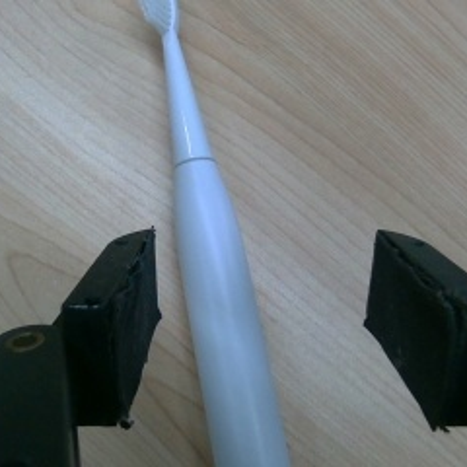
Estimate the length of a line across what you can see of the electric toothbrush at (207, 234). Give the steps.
True size ≈ 2.3 cm
Edge pixels: (178, 240), (239, 228)
Apparent size = √((239 − 178)² + (240 − 228)²) = 62 px
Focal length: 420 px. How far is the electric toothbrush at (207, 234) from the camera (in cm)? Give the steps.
Distance = focal length × true size ÷ apparent size = 420 × 2.3 ÷ 62 = 15.6 cm
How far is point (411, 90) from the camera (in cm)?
19.6
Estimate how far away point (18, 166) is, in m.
0.163
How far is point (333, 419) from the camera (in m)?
0.162
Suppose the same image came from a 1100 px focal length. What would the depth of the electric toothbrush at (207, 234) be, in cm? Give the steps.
Distance = focal length × true size ÷ apparent size = 1100 × 2.3 ÷ 62 = 40.8 cm
